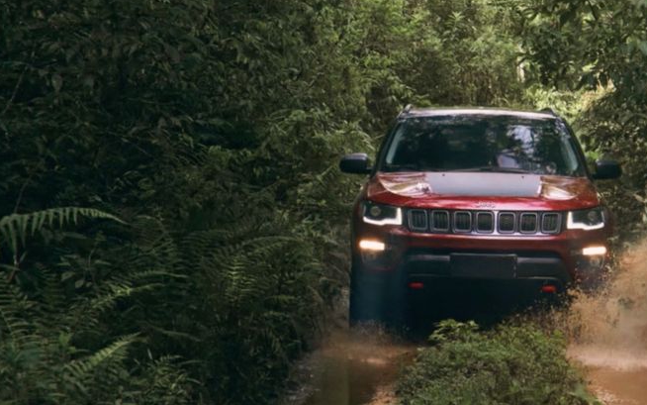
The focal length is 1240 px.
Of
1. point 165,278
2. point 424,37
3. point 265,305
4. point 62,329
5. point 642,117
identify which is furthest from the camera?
point 424,37

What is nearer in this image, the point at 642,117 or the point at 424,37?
the point at 642,117

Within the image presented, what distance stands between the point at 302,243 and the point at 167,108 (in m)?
1.56

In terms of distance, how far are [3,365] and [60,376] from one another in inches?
9.9

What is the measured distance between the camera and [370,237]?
994 cm

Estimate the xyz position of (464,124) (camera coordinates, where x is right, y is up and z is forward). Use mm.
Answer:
(1291, 716, 11281)

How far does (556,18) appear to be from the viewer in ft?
42.3

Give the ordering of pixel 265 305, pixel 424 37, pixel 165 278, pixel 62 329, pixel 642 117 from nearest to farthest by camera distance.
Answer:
pixel 62 329 → pixel 165 278 → pixel 265 305 → pixel 642 117 → pixel 424 37

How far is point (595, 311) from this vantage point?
1052cm

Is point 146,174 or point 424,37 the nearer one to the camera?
point 146,174

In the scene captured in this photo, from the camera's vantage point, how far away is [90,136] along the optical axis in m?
7.75

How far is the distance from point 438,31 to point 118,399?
622 inches

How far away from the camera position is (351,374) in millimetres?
9533

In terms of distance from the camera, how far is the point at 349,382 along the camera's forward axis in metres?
9.24

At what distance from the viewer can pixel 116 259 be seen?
24.4 feet

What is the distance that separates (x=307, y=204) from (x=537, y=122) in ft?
8.08

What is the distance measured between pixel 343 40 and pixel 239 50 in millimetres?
6423

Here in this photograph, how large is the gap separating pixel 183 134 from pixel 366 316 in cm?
228

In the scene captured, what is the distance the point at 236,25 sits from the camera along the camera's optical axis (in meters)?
9.91

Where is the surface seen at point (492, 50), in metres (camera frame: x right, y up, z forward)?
(2.85, 2.56, 20.82)

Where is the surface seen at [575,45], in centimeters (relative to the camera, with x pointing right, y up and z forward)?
(245, 153, 1191)

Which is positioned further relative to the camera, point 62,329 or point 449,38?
point 449,38

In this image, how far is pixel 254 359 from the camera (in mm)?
8459
